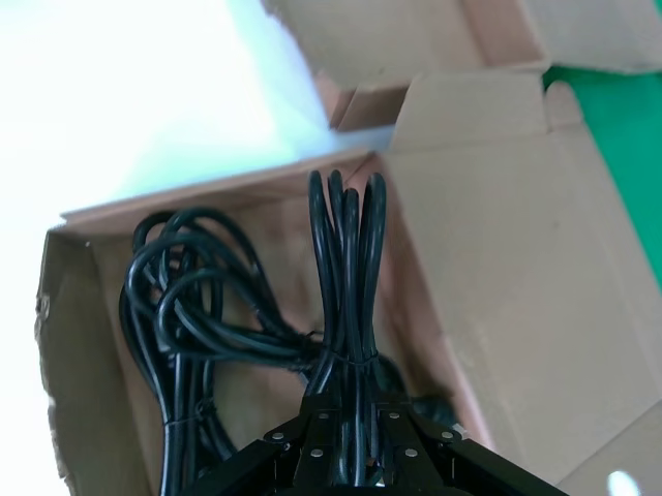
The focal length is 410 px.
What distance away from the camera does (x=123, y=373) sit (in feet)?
0.80

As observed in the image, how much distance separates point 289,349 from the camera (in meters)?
0.22

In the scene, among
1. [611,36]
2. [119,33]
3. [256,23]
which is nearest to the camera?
[119,33]

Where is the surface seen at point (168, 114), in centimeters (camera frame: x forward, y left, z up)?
(28.7, 11.8, 9.7)

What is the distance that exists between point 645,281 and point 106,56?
1.490ft

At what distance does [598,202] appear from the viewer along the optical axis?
0.34 meters

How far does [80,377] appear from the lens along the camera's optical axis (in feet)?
0.69

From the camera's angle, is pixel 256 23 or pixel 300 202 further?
pixel 256 23

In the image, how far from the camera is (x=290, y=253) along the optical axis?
28.3cm

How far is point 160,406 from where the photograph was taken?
0.23m

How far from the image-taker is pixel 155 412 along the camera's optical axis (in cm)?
24.2

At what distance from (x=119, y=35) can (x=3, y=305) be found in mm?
200

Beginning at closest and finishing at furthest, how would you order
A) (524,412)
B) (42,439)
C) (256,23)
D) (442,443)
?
1. (442,443)
2. (42,439)
3. (524,412)
4. (256,23)

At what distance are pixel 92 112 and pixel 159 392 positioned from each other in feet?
0.63

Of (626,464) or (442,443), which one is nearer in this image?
(442,443)

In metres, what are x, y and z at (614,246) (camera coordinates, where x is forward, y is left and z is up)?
(0.328, -0.231, 0.003)

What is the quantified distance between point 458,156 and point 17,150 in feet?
0.96

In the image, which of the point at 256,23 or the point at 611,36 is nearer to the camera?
the point at 256,23

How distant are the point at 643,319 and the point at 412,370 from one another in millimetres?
198

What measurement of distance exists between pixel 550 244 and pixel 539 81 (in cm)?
13.1

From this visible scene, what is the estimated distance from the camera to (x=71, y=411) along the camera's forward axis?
0.657 feet

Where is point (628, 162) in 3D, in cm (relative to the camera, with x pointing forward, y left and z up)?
(37.1, -27.4, 8.1)

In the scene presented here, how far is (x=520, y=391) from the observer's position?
25.8 cm
